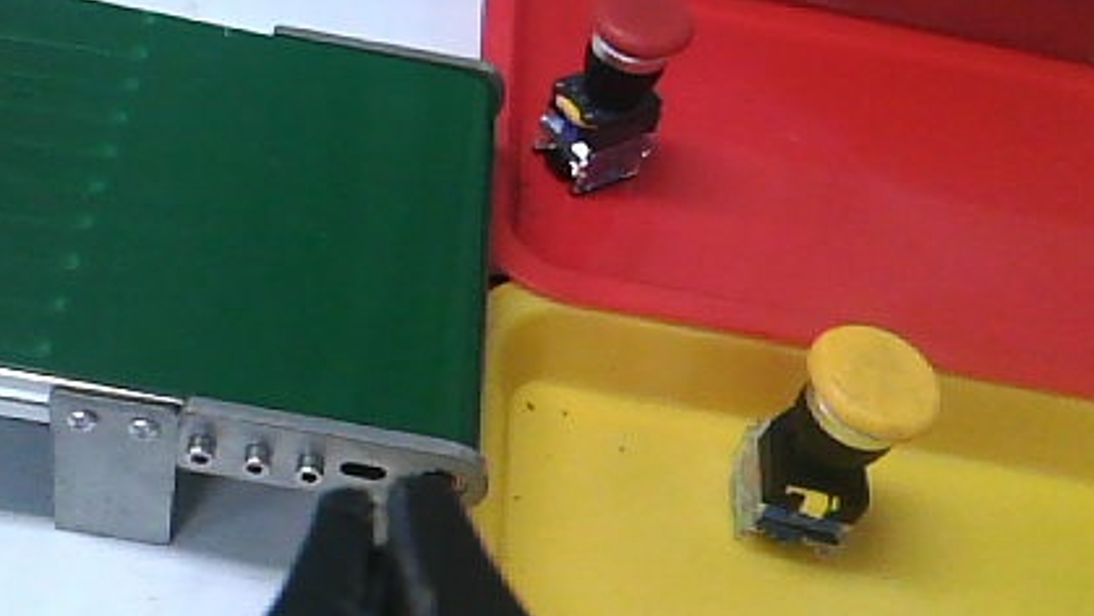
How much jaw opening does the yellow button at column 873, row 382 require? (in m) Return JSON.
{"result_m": 0.036}
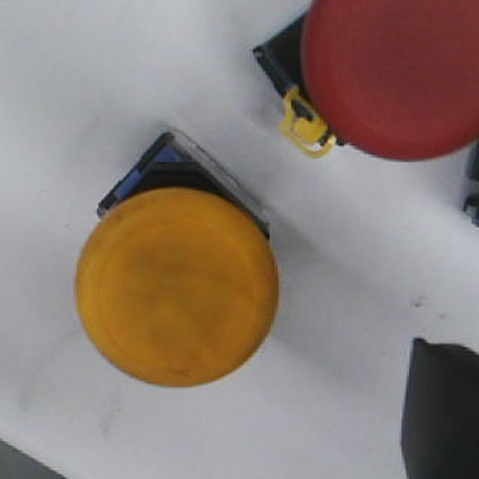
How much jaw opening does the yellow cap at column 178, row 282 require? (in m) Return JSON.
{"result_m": 0.038}
